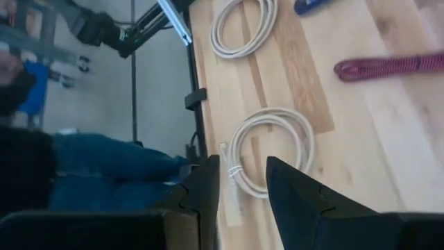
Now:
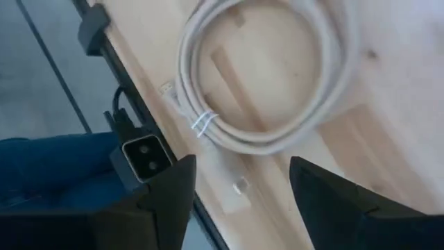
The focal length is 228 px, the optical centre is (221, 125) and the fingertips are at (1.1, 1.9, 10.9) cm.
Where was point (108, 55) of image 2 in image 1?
[196, 113]
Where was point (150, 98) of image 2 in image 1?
[210, 146]
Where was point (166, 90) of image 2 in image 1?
[221, 146]
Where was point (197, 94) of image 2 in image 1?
[237, 156]
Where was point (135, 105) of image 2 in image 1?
[200, 146]
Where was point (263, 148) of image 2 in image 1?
[259, 194]
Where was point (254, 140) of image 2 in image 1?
[257, 188]
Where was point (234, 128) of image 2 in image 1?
[249, 179]
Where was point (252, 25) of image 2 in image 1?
[275, 133]
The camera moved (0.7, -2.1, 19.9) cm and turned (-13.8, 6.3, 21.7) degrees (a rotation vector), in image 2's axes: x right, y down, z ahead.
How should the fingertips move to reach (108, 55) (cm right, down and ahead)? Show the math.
In image 1: (196, 113)
Lens distortion: small
Without the rotation = (196, 113) rotated by (13.8, -6.3, -21.7) degrees = (156, 72)
Parallax in x = 156 - 108 = 48 px
Pixels from centre = 156 - 221 = -65 px
Depth = (focal length * move right - pixels from centre * move ahead) / parallax = (228 * 0.7 - (-65) * 19.9) / 48 = (159.6 - (-1293.5)) / 48 = 1453.1 / 48 = 30.3 cm
Right of the camera ≈ -15.3 cm
Down from the camera ≈ -9.4 cm
Offset = (right, down, depth) - fingertips = (-15.3, -9.4, 30.3) - (1.1, 1.9, 10.9) = (-16.4, -11.3, 19.4) cm
Between the fingers? no
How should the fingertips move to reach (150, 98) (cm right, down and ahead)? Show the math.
In image 1: (210, 146)
Lens distortion: small
Without the rotation = (210, 146) rotated by (13.8, -6.3, -21.7) degrees = (183, 99)
Parallax in x = 183 - 150 = 33 px
Pixels from centre = 183 - 221 = -38 px
Depth = (focal length * move right - pixels from centre * move ahead) / parallax = (228 * 0.7 - (-38) * 19.9) / 33 = (159.6 - (-756.2)) / 33 = 915.8 / 33 = 27.8 cm
Right of the camera = (x - centre x) * depth / focal length = (150 - 221) * 27.8 / 228 = -8.7 cm
Down from the camera = (y - centre y) * depth / focal length = (98 - 125) * 27.8 / 228 = -3.3 cm
Offset = (right, down, depth) - fingertips = (-8.7, -3.3, 27.8) - (1.1, 1.9, 10.9) = (-9.8, -5.2, 16.9) cm
Between the fingers? no
